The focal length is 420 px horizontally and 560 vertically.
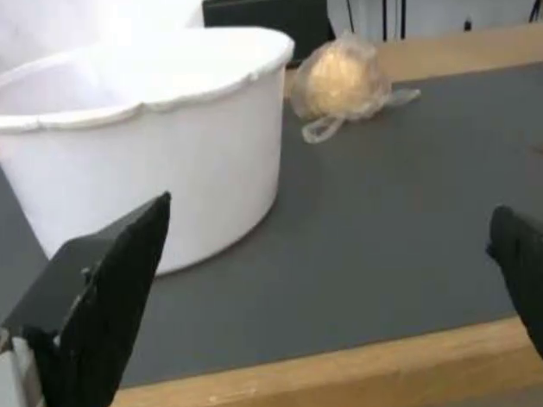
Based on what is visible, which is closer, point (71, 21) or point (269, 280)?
point (269, 280)

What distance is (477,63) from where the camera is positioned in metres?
0.598

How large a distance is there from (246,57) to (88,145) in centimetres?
18.8

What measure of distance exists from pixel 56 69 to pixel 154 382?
259mm

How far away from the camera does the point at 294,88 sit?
0.486 meters

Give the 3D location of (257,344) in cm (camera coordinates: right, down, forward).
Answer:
(-0.7, 5.8, 22.9)

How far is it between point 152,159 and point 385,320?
5.83 inches

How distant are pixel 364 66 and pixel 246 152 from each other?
23.1 cm

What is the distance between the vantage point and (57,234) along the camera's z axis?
0.275m

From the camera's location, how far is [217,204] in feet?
0.903

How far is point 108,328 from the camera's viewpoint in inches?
3.89

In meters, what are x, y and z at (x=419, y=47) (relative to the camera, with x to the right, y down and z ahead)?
(0.258, -0.203, 0.716)

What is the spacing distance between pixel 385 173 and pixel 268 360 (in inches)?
7.55

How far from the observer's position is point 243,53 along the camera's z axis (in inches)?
15.38

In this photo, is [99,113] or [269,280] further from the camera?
[269,280]

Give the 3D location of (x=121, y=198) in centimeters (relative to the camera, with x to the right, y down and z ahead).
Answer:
(-8.7, -0.2, 25.1)

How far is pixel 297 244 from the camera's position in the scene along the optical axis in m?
0.294

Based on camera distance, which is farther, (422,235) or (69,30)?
(69,30)

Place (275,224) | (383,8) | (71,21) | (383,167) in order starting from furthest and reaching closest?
(383,8) → (71,21) → (383,167) → (275,224)

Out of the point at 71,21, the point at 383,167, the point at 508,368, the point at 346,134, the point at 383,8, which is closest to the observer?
the point at 508,368

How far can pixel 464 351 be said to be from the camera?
0.677 feet

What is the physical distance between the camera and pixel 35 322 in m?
0.084
